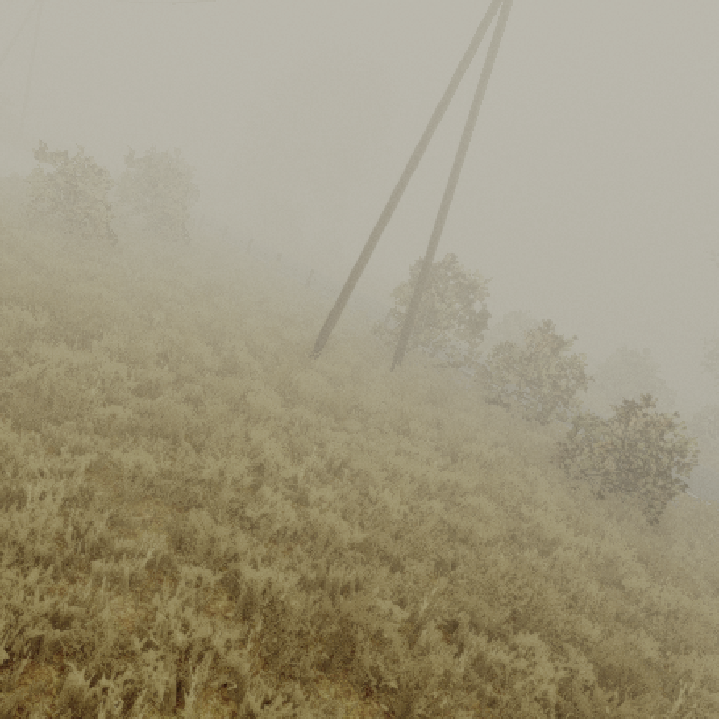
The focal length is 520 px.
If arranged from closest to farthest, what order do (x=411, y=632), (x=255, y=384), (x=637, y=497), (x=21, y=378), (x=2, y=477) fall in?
(x=2, y=477)
(x=411, y=632)
(x=21, y=378)
(x=255, y=384)
(x=637, y=497)

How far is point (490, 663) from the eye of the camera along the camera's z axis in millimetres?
5105

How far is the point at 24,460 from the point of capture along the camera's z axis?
465cm

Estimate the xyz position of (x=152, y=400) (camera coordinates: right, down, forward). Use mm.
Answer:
(-3241, 643, 7743)

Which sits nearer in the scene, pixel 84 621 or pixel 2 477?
pixel 84 621

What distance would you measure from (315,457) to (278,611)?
3.18 m

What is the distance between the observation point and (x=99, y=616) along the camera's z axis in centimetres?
363

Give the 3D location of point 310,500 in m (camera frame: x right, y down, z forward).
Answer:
(-0.61, 1.70, 6.17)

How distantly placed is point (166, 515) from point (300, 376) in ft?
16.8

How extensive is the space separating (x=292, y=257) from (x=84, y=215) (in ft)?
80.5

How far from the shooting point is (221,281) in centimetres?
1607

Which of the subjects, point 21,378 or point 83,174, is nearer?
point 21,378

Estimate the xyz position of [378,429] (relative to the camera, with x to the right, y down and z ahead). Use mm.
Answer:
(296, 1267, 9362)

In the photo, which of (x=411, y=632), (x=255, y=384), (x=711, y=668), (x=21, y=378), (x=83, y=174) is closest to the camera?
(x=411, y=632)

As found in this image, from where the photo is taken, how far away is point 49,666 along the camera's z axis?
3382mm

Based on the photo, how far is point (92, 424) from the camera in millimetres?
6041

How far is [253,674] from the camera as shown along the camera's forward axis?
13.4 ft

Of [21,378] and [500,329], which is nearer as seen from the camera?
[21,378]

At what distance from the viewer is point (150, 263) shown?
51.1 ft

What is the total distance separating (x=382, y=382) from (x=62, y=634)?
9.91 m

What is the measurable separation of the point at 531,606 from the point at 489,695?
1428 mm
